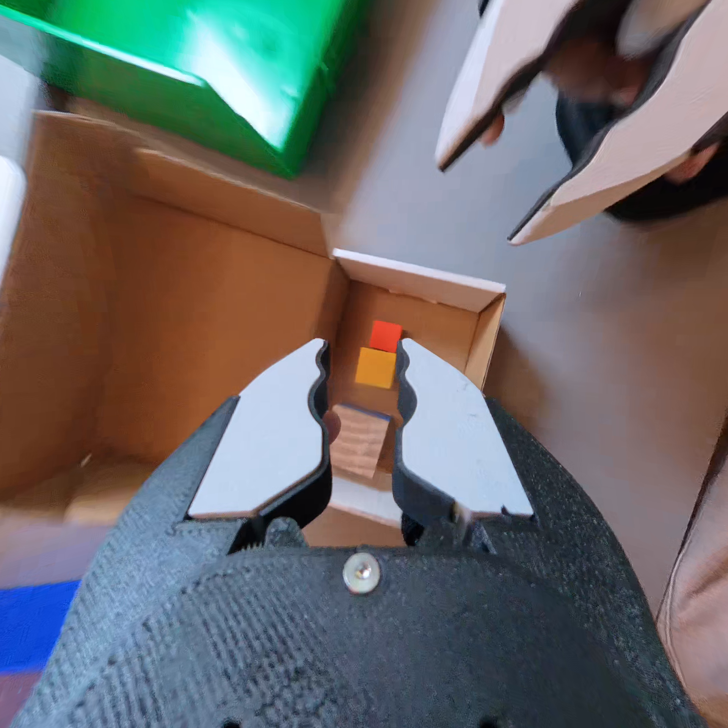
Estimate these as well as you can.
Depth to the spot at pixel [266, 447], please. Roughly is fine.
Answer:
The spot at pixel [266, 447] sits about 3 inches away.
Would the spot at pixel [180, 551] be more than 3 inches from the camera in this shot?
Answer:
no
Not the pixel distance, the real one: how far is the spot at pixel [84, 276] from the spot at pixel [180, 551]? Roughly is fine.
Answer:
Estimated: 6 inches.
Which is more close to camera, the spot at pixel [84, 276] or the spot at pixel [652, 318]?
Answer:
The spot at pixel [84, 276] is nearer.
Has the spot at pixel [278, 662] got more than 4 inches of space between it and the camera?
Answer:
no
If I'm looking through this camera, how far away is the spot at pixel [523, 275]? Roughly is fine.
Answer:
Depth: 9 inches.
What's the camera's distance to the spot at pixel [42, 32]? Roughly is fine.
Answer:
Maybe 6 inches.
